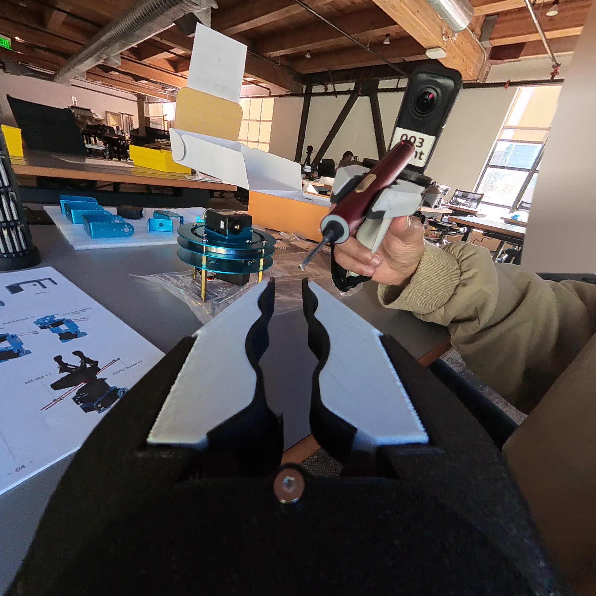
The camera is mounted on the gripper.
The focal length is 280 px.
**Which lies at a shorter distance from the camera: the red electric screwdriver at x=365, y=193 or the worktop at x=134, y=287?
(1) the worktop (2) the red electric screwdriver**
2

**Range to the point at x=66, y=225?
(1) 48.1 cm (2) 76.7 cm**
1

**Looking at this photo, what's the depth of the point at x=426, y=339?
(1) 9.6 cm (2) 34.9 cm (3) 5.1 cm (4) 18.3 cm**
2

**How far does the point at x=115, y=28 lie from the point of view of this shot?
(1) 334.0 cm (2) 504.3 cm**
2

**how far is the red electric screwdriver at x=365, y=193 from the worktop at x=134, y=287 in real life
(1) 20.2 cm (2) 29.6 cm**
2

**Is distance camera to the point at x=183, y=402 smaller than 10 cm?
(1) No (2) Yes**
2

